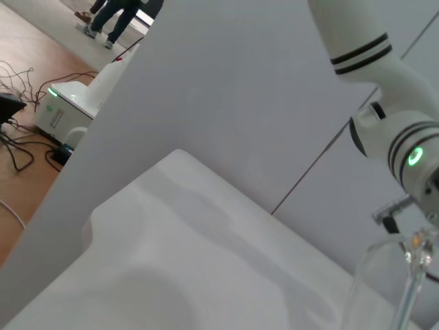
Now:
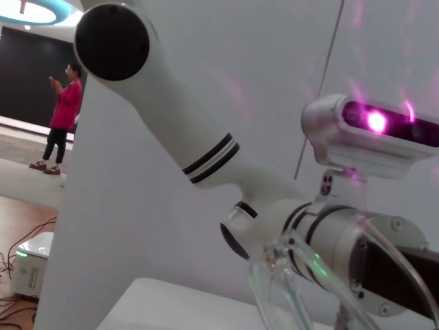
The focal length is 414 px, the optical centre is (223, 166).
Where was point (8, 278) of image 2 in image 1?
[33, 110]
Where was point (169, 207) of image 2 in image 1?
[227, 101]
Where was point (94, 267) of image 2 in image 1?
[142, 125]
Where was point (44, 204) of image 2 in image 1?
[79, 56]
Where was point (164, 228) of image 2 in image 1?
[215, 117]
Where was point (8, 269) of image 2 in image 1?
[35, 102]
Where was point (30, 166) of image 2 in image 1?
[76, 13]
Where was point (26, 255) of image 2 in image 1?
[56, 95]
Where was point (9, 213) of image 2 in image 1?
[45, 51]
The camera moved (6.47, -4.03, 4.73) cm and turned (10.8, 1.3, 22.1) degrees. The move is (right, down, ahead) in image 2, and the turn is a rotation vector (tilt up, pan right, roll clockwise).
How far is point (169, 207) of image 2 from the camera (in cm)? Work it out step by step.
Same point in image 1: (227, 101)
Lens distortion: small
Corrected for the turn = (227, 101) rotated by (-10.8, -1.3, -22.1) degrees = (208, 183)
Disparity in x = 208 - 169 = 39 px
Pixels from centre = 208 - 223 = -15 px
Depth = (focal length * move right - pixels from centre * move ahead) / disparity = (414 * 6.47 - (-15) * 4.73) / 39 = (2678.58 - (-70.95)) / 39 = 2749.53 / 39 = 70.5 cm
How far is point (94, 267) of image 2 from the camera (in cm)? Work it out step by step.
Same point in image 1: (142, 125)
Lens distortion: small
Corrected for the turn = (142, 125) rotated by (-10.8, -1.3, -22.1) degrees = (137, 237)
Disparity in x = 137 - 94 = 43 px
Pixels from centre = 137 - 223 = -86 px
Depth = (focal length * move right - pixels from centre * move ahead) / disparity = (414 * 6.47 - (-86) * 4.73) / 43 = (2678.58 - (-406.78)) / 43 = 3085.36 / 43 = 71.8 cm
